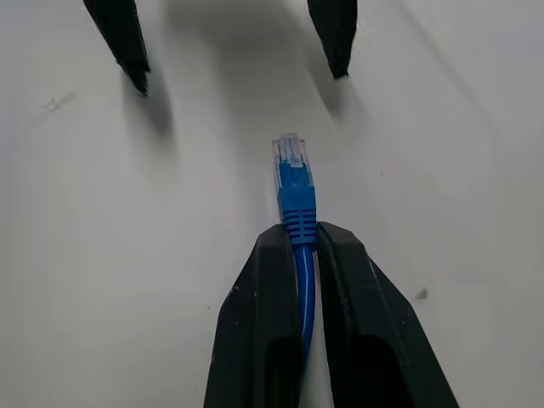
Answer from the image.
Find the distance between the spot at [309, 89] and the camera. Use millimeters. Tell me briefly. Depth: 144 mm.
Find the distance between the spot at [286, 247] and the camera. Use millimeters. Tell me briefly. Depth: 79 mm.
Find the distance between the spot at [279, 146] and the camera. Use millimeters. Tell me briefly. Depth: 125 mm.
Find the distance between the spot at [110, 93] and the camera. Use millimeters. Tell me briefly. Depth: 134 mm.
